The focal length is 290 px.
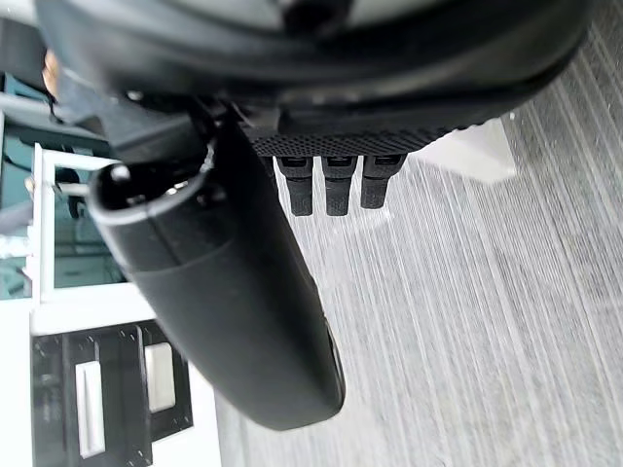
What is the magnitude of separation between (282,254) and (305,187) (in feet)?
0.29

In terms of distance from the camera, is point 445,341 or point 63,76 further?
point 445,341

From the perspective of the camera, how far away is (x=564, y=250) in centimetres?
50.3

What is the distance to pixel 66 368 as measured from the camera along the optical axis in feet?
3.40

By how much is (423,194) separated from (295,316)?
2.283ft

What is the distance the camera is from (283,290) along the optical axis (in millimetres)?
66

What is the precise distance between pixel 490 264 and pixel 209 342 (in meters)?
0.65

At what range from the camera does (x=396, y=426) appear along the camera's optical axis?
2.473ft

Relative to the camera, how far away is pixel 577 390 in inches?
19.07

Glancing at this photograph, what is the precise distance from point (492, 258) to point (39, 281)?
5.447ft

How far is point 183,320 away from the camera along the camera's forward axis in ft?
0.20

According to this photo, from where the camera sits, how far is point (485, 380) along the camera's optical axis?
59.8 centimetres

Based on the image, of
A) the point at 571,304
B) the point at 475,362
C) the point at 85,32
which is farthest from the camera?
the point at 475,362

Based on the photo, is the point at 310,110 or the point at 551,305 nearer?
the point at 310,110

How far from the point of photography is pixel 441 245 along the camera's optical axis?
0.67 meters

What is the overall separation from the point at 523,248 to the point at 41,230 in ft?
5.83

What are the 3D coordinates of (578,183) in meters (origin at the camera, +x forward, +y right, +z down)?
(0.486, 0.441, -0.091)

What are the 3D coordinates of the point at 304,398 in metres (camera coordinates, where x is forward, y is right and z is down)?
(0.079, -0.003, 0.043)

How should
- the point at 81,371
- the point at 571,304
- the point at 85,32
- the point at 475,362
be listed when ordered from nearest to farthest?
the point at 85,32 → the point at 571,304 → the point at 475,362 → the point at 81,371

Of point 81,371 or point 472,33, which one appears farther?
point 81,371

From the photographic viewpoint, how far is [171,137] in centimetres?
5.2

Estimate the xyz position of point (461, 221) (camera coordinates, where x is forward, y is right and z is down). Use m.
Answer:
(0.635, 0.317, -0.035)

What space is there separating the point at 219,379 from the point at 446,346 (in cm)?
70.2
